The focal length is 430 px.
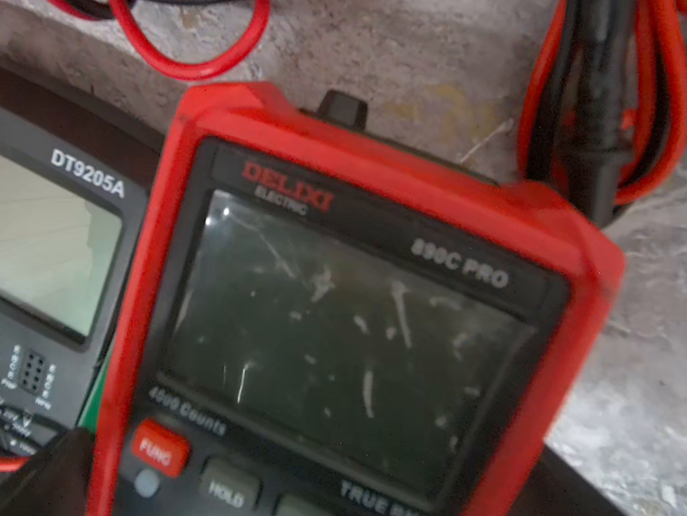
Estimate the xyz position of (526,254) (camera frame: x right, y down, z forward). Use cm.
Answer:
(2.7, -0.1, 6.9)

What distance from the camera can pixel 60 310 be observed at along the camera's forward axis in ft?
0.35

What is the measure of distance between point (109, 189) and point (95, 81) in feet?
0.14

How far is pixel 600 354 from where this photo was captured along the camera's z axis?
0.12 m

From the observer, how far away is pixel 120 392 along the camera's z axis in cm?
8.0

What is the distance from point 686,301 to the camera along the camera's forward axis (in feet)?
0.38

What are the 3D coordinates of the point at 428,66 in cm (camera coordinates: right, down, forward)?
(2.0, -4.3, 10.3)

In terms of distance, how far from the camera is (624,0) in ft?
0.24

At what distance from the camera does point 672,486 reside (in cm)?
13.5

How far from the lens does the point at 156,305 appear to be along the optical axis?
7.6 centimetres

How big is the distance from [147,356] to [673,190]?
0.396 feet

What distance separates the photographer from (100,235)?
100mm

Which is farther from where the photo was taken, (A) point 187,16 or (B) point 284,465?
(A) point 187,16

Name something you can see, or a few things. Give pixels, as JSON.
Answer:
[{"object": "red multimeter", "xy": [346, 308]}]

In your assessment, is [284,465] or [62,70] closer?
[284,465]

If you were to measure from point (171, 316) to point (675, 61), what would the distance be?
99 millimetres

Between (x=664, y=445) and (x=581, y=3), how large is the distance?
0.11m
